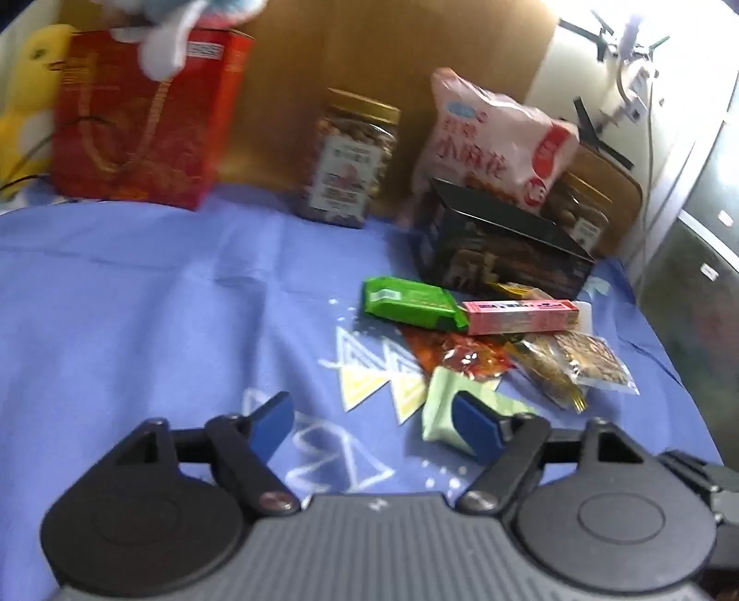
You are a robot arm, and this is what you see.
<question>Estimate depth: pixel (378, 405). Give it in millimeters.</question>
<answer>About 229mm.</answer>
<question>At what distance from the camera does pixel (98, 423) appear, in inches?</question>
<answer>About 6.1in.</answer>
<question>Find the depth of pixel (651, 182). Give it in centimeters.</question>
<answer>About 45.4cm.</answer>
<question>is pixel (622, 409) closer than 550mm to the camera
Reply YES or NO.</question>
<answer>YES.</answer>
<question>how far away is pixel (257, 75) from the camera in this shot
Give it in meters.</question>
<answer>About 0.299m.</answer>
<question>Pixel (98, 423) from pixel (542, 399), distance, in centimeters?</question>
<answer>About 33.7cm.</answer>
